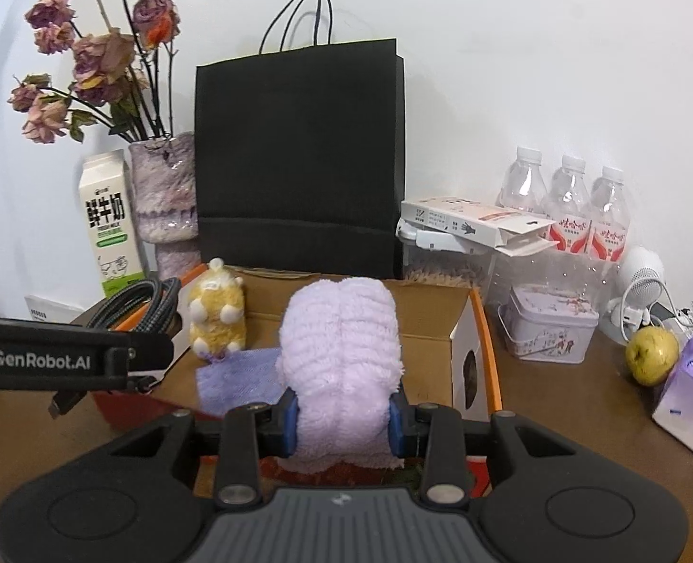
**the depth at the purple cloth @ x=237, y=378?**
approx. 12.5 inches

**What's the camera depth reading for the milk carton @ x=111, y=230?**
approx. 16.6 inches

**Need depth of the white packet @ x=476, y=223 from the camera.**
approx. 12.8 inches

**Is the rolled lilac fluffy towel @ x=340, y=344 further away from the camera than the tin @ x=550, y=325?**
nope

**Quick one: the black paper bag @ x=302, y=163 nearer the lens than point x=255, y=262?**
yep

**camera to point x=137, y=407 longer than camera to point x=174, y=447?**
yep

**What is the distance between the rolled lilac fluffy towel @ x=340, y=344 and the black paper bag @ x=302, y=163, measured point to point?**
approx. 11.2 inches

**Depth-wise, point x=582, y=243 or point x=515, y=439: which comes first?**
point x=515, y=439

